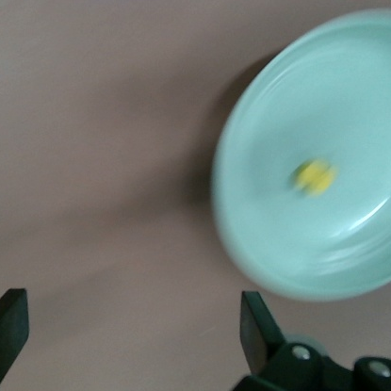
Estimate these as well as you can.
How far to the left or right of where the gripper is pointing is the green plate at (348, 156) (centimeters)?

15cm right

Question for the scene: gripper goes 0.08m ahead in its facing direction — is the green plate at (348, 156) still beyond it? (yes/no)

yes

